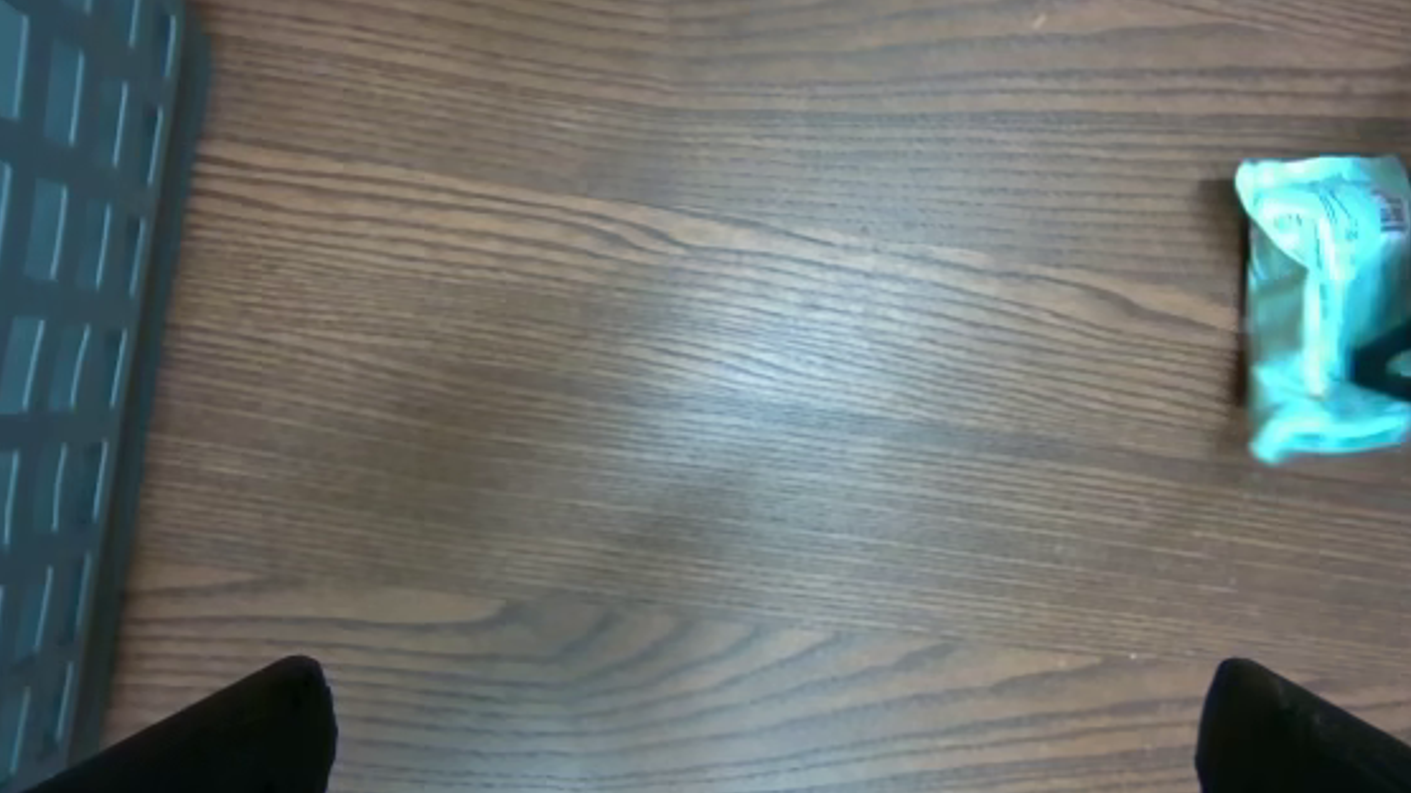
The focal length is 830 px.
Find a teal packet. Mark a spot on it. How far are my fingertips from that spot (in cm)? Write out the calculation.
Where the fingertips would meet: pixel (745, 706), depth: about 9.5 cm
Teal packet: pixel (1328, 207), depth: about 33.2 cm
Forward = object depth - fingertip depth = 33.2 - 9.5 = 23.7 cm
Right of the fingertips: about 23.4 cm
Down from the fingertips: about -11.8 cm
Total distance = sqrt(forward^2 + right^2 + down^2) = sqrt(23.7^2 + 23.4^2 + (-11.8)^2) = 35.3 cm
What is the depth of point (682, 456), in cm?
33.4
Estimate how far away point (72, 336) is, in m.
0.254
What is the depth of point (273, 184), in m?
0.314
